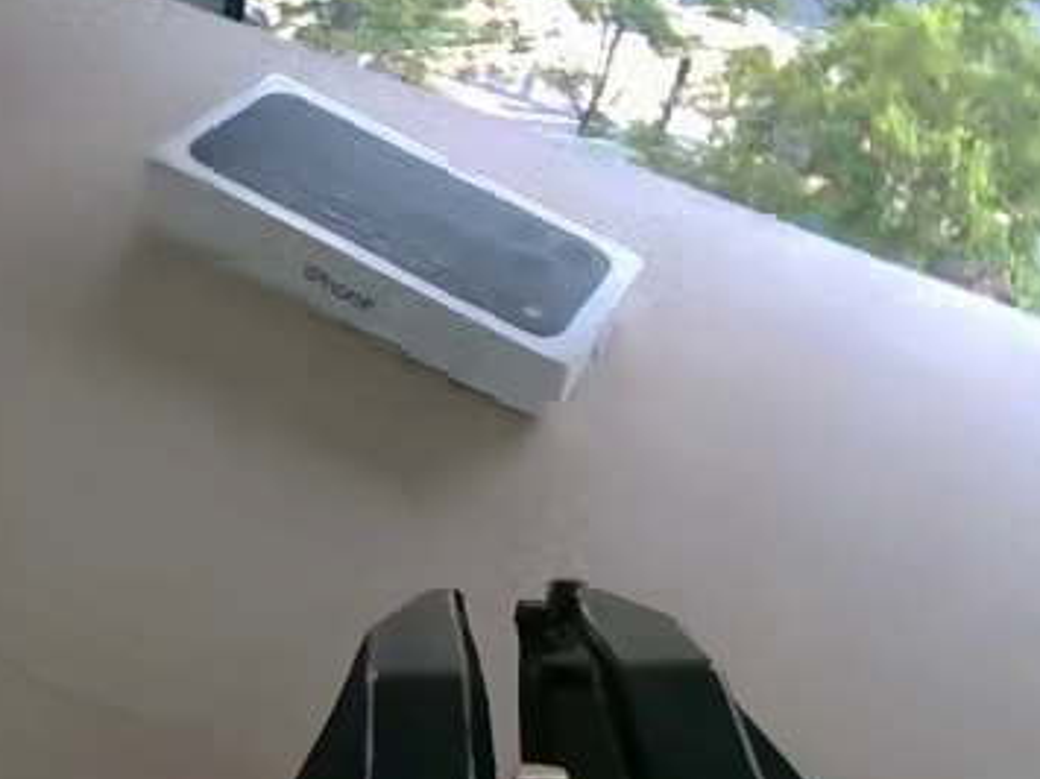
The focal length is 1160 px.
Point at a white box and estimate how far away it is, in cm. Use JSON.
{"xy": [320, 203], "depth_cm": 44.6}
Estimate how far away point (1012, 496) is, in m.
0.47
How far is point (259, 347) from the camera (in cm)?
42.5
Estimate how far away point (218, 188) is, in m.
0.43
